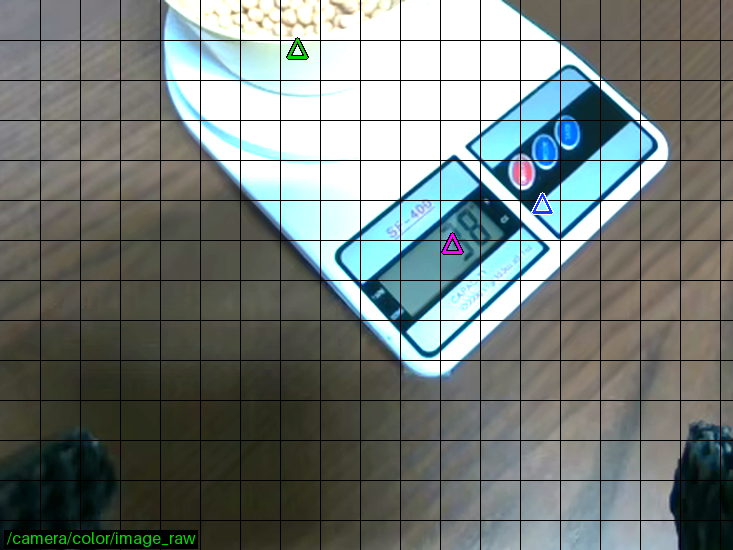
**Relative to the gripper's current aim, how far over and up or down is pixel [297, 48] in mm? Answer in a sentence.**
For a straight-on approach to pixel [297, 48], shift the end effector 33 millimetres to the left and 48 millimetres up.

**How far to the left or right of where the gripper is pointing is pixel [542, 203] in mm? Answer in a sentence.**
Compared with the fingertips, pixel [542, 203] sits off to the side by 60 millimetres to the right.

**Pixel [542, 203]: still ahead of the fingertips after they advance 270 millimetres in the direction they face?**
no

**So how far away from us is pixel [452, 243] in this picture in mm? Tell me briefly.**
Pixel [452, 243] sits 234 millimetres from the camera.

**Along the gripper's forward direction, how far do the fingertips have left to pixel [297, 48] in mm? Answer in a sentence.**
Projected onto the approach axis, the distance from the fingertips to pixel [297, 48] comes to 140 millimetres.

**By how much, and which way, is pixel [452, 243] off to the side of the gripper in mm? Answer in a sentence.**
Laterally, pixel [452, 243] lies away from the gripper tips by 22 millimetres to the right.

